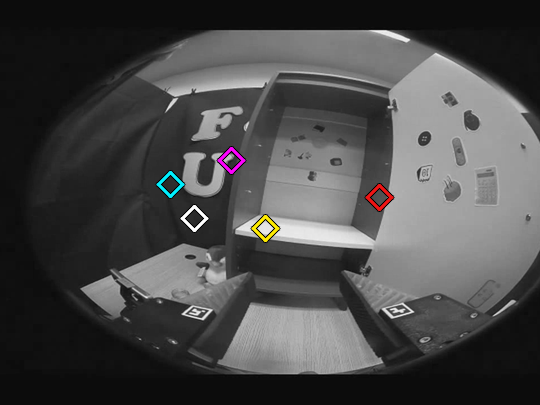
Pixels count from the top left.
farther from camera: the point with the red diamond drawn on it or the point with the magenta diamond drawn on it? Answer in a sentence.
My answer is the point with the magenta diamond drawn on it.
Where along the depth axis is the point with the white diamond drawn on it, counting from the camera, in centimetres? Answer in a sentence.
Its depth is about 101.0 cm.
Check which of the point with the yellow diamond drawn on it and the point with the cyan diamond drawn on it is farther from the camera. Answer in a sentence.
The point with the cyan diamond drawn on it, I'd say.
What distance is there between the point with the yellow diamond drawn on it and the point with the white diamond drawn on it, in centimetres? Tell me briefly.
63.5 cm
